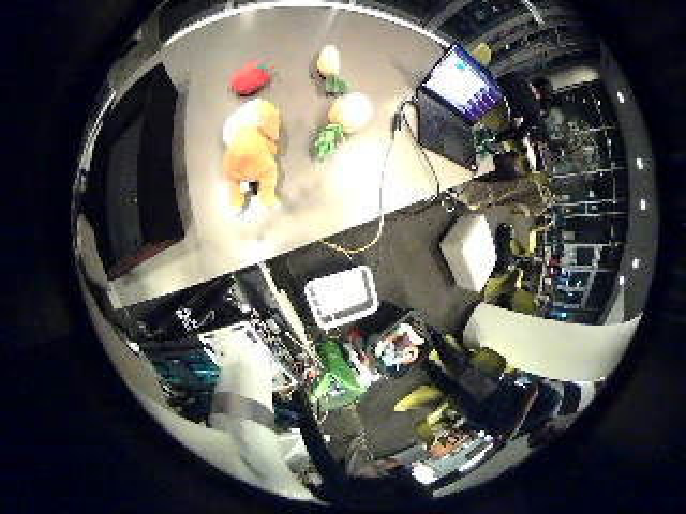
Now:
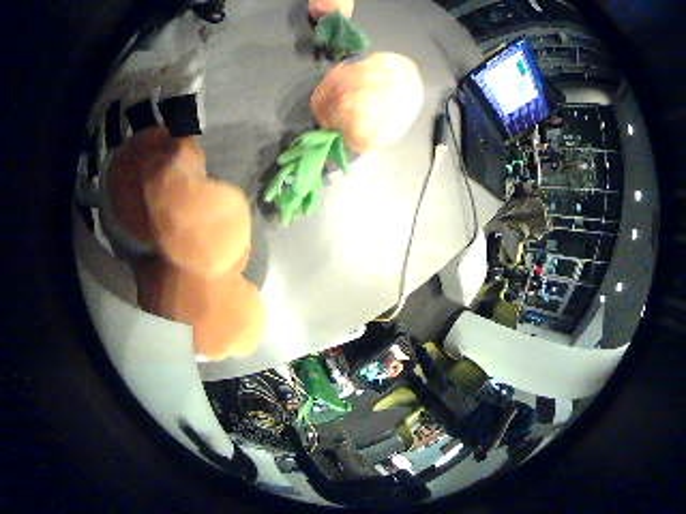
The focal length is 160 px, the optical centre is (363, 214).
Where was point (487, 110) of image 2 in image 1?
[443, 104]
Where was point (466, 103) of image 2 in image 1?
[420, 104]
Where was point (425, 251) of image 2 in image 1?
[394, 188]
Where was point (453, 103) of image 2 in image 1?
[408, 106]
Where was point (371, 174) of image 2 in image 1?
[356, 145]
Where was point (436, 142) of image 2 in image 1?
[394, 129]
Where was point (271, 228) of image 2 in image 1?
[312, 163]
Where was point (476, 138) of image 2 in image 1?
[432, 124]
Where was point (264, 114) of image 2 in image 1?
[308, 122]
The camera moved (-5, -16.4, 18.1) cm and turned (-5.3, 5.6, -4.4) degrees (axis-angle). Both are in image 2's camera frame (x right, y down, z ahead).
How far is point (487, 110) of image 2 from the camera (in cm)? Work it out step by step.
Match in image 1: (443, 104)
Lens distortion: too large to triangulate
Estimated depth ≈ 34.8 cm
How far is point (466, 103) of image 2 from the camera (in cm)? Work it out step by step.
Match in image 1: (420, 104)
Lens distortion: too large to triangulate
Estimated depth ≈ 27.7 cm
